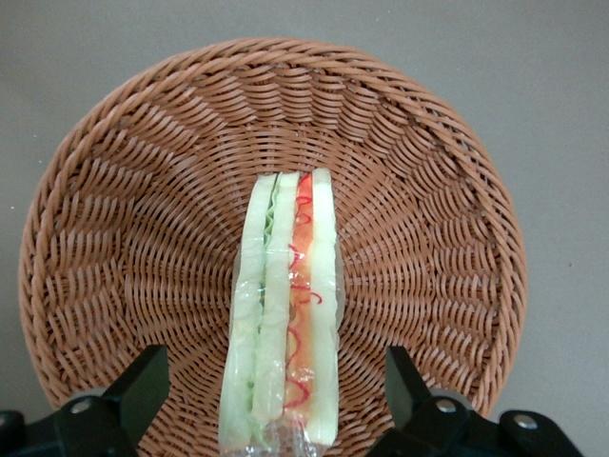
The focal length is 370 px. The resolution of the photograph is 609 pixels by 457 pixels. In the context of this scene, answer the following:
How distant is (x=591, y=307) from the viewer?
278 mm

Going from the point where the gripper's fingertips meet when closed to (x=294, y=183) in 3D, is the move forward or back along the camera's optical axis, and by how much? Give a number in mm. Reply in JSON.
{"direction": "forward", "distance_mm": 52}

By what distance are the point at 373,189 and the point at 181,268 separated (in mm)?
140

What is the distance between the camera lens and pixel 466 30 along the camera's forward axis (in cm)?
25.1

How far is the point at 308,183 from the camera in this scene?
213 millimetres

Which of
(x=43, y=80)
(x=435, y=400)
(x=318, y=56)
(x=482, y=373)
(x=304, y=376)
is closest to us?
(x=435, y=400)

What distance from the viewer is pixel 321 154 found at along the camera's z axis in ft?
0.798

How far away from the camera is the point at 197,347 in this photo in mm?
258

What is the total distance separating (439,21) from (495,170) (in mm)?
120

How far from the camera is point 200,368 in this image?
260mm

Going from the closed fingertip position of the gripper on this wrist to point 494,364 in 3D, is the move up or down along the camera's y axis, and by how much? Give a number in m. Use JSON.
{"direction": "down", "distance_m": 0.024}

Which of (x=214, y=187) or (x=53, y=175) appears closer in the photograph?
(x=53, y=175)

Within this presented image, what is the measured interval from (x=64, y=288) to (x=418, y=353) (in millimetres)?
235

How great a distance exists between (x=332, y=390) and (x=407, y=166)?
146 mm

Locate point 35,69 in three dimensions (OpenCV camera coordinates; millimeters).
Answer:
(-182, -110, 246)

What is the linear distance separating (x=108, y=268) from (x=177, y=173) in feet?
0.263

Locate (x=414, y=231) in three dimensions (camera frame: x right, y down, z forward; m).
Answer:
(0.073, -0.001, 0.250)

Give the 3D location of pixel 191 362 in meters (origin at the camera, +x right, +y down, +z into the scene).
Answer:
(-0.081, 0.091, 0.259)

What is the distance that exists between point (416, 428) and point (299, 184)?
0.148 metres

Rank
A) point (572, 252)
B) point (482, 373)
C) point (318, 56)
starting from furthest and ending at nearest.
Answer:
point (572, 252) > point (482, 373) > point (318, 56)

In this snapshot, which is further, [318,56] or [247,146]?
[247,146]

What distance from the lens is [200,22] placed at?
246 mm

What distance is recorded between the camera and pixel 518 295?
21.3cm

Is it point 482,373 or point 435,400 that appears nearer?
point 435,400

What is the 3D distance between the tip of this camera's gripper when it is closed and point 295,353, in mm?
10

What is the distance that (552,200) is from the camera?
267mm

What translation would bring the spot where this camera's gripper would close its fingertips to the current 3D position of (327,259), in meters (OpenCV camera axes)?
(0.022, -0.039, 0.021)
